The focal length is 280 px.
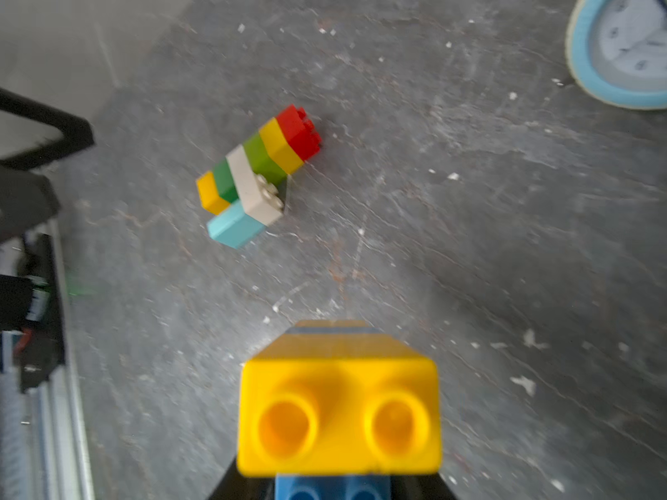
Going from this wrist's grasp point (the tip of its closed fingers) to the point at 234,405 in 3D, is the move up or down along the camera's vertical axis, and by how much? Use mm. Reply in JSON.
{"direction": "down", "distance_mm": 65}

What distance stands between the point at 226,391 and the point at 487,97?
0.978 feet

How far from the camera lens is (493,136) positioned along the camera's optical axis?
0.20 meters

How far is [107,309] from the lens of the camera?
31.0 cm

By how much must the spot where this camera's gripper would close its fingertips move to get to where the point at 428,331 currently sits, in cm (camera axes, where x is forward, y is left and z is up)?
(9.2, -6.2, 0.0)

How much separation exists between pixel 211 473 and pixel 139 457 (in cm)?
8.0

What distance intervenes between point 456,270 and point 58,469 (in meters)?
0.41

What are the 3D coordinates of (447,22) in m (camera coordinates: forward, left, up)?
(0.239, -0.098, 0.182)

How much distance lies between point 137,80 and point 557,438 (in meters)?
0.58

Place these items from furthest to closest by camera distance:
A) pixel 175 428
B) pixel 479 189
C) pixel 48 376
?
pixel 48 376, pixel 175 428, pixel 479 189

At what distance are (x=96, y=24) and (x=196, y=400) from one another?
565 millimetres

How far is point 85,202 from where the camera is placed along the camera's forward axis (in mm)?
379

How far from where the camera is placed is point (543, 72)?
0.654 feet

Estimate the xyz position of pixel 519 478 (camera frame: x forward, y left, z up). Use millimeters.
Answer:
(152, -102, -117)

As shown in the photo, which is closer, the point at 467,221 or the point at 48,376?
the point at 467,221

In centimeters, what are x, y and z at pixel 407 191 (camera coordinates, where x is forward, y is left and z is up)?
(21.6, -5.7, 4.2)

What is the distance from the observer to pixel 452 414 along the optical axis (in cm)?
17.0

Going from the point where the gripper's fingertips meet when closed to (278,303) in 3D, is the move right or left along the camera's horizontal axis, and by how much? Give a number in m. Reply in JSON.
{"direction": "left", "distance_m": 0.047}

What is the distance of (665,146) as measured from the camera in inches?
6.44

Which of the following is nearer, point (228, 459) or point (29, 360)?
point (228, 459)

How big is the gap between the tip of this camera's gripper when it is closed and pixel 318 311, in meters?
0.12

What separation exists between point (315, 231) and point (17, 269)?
16.70 inches

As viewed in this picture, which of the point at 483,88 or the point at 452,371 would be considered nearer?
the point at 452,371

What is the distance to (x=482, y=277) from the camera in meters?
0.18

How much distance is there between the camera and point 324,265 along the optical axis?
8.92 inches

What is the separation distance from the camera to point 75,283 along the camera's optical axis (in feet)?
1.12

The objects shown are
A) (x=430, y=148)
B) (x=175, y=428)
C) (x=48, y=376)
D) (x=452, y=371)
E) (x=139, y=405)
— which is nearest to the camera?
(x=452, y=371)
